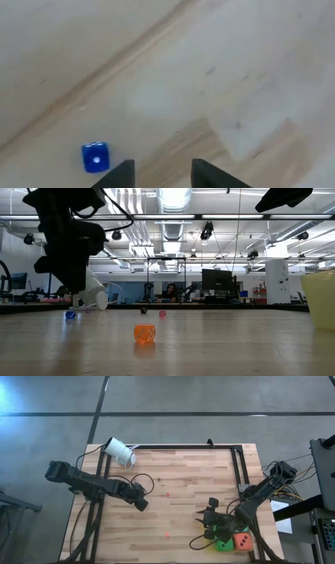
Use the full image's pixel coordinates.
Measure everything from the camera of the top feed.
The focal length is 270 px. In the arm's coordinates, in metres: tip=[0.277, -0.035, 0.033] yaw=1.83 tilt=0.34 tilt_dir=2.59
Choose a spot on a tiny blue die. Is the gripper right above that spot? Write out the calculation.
Tiny blue die: pixel (95, 158)
Spot straight below the gripper: (137, 145)
Error right in the image ≈ -0.026 m
Error up in the image ≈ -0.004 m
Image right, in the arm's axes = (cos(yaw), sin(yaw)) = (cos(1.83), sin(1.83)) = (-0.256, 0.967)
Image up, in the arm's axes = (-sin(yaw), cos(yaw)) = (-0.967, -0.256)
Move = error right * image right + error up * image up = -0.026 * (-0.256, 0.967) + (-0.004) * (-0.967, -0.256) = (0.011, -0.024) m
Target = tip + move = (0.277, -0.035) + (0.011, -0.024) = (0.288, -0.059) m
Distance to move = sqrt(0.011^2 + (-0.024)^2) = 0.026 m
Lined up (within 0.02 m)? 0.026 >= 0.02, so no
